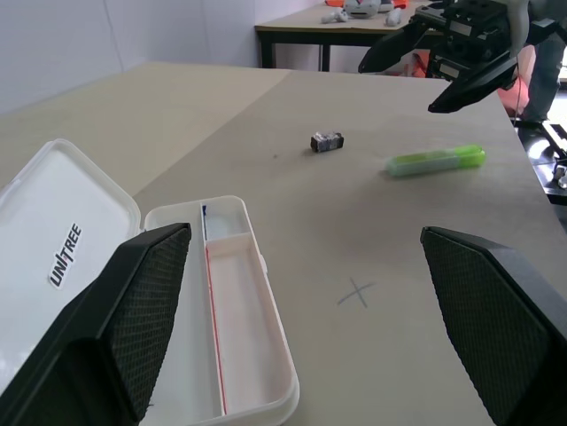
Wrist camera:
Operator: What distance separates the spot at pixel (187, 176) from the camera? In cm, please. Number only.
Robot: 38.1
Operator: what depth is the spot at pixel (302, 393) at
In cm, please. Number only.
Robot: 18.0
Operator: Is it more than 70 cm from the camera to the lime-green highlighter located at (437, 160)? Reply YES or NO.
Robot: NO
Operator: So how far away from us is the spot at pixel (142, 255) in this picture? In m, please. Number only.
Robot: 0.072
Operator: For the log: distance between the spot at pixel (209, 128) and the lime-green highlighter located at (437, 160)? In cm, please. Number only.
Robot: 30.2
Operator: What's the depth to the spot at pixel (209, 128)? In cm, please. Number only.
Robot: 49.5
